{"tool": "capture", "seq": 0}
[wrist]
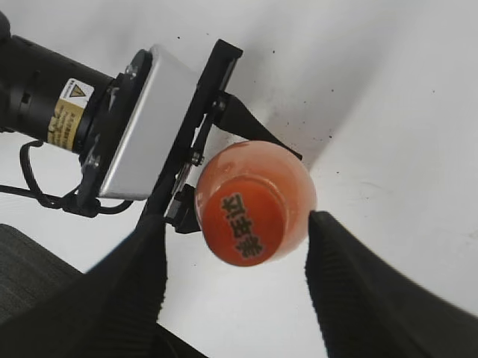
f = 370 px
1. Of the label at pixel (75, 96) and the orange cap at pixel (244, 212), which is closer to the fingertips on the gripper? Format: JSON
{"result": "orange cap"}
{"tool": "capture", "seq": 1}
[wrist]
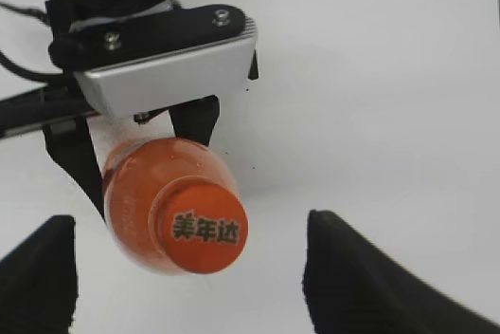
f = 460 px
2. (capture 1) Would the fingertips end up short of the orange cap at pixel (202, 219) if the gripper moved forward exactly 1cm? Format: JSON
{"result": true}
